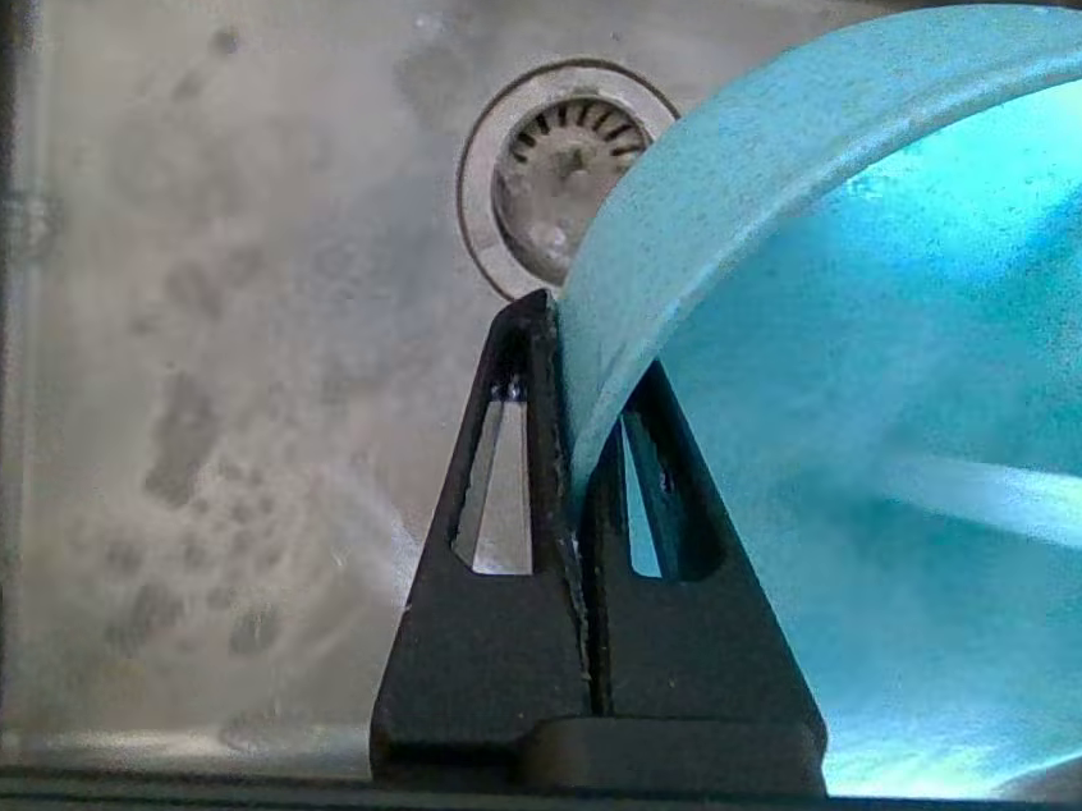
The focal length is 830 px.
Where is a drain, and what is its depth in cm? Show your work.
Location: (567, 128)
Opposite edges: (478, 264), (612, 66)
Size in pixels = sqrt((612 - 478)**2 + (264 - 66)**2) = 239 px
Actual size ~ 10.8 cm
Distance from the camera = focal length * actual size / size in pixels = 830 * 10.8 / 239 = 37.5 cm
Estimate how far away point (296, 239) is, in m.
0.355
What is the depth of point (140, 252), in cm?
34.2
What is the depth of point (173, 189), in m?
0.341
